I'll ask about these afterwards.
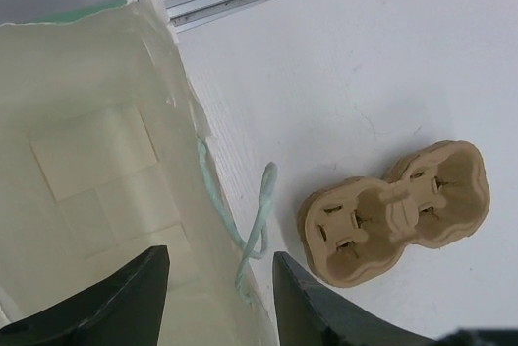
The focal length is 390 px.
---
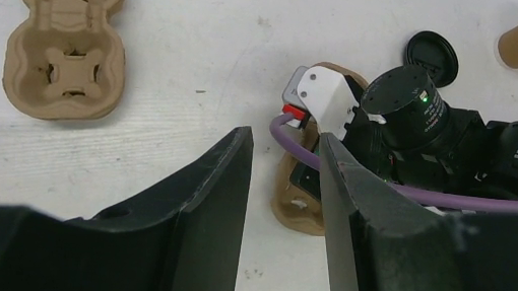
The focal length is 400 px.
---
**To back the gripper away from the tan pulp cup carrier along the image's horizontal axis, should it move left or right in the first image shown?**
left

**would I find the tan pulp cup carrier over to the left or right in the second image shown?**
left

